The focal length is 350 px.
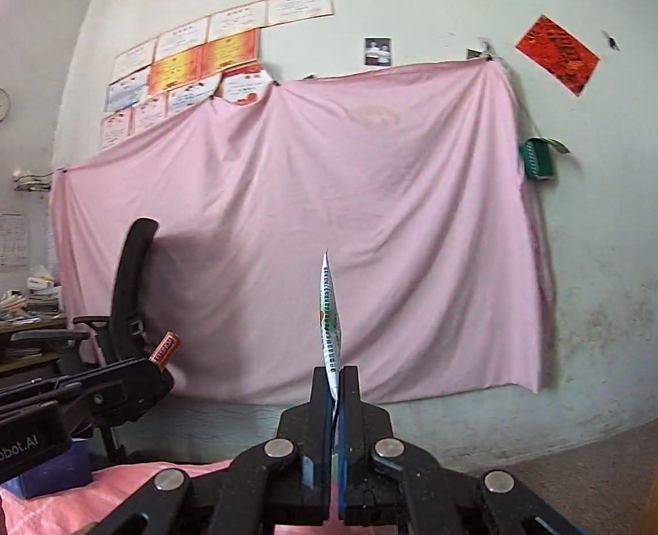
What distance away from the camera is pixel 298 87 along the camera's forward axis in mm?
1162

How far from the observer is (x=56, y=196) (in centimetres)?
123.5

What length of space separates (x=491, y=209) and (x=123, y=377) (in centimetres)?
110.5

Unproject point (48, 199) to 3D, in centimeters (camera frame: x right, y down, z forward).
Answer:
(-148.0, -38.7, 140.0)

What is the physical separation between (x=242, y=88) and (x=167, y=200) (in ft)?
1.701

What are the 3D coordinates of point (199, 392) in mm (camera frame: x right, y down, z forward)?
(-475, 451, 1164)

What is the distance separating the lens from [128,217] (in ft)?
4.070

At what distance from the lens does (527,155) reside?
954 millimetres

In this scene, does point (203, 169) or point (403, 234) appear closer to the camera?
point (403, 234)

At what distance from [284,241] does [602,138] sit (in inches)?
51.20

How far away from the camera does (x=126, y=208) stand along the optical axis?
1.244 meters

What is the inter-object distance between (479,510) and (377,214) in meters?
1.085

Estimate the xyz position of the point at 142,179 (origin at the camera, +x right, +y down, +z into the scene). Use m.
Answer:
(-0.748, -0.364, 1.241)

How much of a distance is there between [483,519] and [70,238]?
1.709 m

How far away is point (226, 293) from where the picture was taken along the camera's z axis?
1.168 m

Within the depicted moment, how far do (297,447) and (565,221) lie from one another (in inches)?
50.55

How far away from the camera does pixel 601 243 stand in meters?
1.000

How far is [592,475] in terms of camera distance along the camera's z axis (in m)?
0.787

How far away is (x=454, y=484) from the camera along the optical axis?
6.2cm

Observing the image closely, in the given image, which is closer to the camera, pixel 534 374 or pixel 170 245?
pixel 534 374

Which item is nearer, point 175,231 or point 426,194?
point 426,194
